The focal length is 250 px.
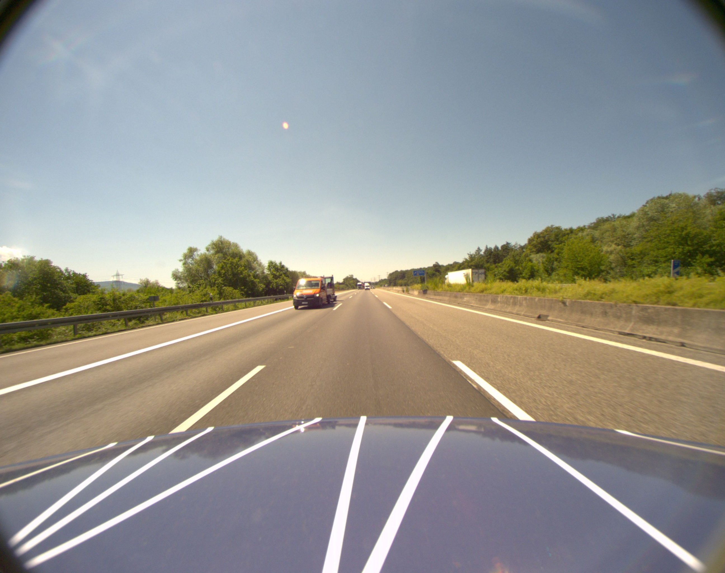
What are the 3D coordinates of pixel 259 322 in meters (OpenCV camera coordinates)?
(-5.12, 1.63, 12.49)

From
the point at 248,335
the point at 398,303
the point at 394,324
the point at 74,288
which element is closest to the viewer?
the point at 248,335

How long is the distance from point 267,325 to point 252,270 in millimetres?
34469

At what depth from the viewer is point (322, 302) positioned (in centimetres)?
1886

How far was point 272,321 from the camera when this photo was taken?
12.6 meters

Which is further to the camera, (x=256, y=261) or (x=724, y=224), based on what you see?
(x=256, y=261)

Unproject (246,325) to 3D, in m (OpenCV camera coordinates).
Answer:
(-5.45, 1.67, 11.76)

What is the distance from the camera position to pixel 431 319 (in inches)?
451

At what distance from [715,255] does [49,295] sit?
97789mm

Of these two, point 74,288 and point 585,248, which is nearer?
point 585,248

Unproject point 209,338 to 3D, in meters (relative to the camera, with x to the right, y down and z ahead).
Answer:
(-5.43, 1.71, 8.93)

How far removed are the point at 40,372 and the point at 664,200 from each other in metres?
53.7

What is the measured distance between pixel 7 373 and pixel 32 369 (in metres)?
0.34

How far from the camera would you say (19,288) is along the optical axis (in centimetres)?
4292

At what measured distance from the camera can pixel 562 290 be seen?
1248 centimetres

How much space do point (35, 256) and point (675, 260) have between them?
4008 inches

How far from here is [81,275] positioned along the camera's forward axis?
56.3 meters

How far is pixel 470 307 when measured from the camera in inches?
653

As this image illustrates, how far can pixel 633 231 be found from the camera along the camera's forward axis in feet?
115

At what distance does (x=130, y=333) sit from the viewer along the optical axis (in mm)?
10663

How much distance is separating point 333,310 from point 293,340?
31.4 feet

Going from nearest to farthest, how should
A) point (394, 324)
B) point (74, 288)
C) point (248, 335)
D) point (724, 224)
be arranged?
1. point (248, 335)
2. point (394, 324)
3. point (724, 224)
4. point (74, 288)

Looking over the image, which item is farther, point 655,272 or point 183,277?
point 183,277
